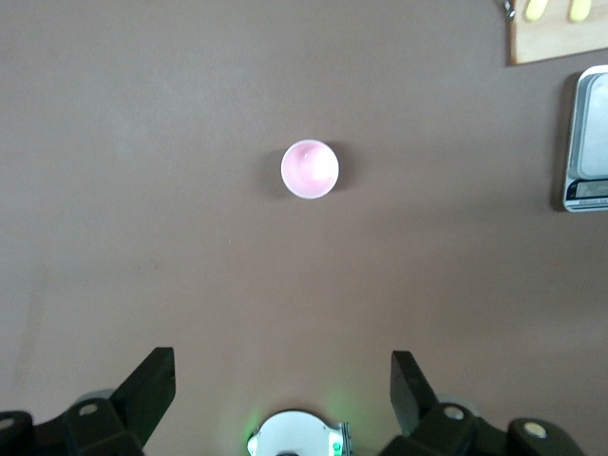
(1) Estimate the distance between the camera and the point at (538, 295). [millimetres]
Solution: 625
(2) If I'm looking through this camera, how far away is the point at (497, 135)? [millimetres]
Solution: 551
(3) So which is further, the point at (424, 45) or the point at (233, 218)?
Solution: point at (233, 218)
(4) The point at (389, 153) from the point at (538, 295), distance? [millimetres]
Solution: 359
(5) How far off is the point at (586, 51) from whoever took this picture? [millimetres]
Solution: 505
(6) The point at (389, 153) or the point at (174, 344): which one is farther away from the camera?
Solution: point at (174, 344)
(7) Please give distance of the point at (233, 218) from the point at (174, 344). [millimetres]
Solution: 274
